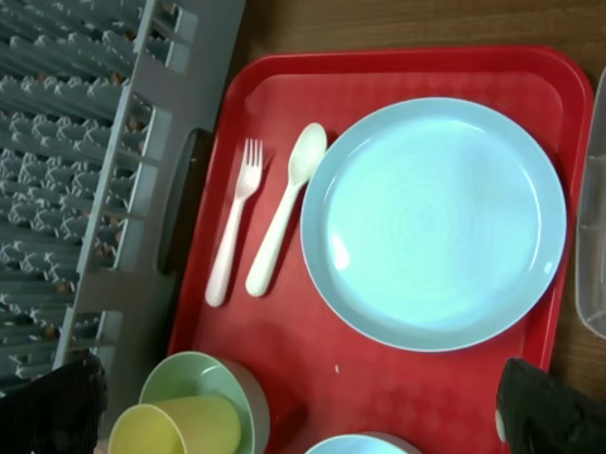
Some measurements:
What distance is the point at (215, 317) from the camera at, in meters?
Roughly 0.381m from the viewpoint.
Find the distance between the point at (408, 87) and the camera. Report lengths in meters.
About 0.334m from the camera.
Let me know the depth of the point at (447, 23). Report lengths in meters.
Roughly 0.332m.
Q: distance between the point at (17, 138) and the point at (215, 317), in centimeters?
My estimate is 32.0cm.
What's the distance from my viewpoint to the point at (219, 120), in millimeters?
I'd estimate 397mm.
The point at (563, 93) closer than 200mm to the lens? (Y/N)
N
